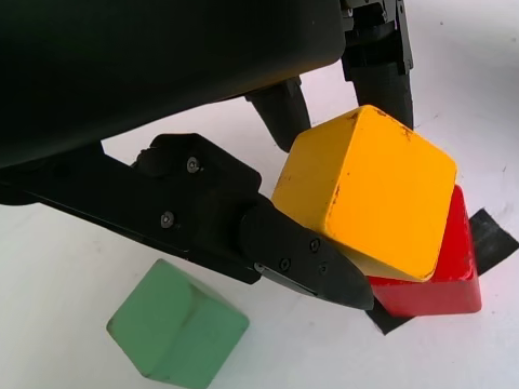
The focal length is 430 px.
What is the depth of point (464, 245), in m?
0.188
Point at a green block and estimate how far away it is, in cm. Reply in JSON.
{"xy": [176, 330], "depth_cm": 21.4}
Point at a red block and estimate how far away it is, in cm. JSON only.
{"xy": [451, 292], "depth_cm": 19.3}
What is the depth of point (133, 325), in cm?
22.1
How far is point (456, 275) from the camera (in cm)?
18.2
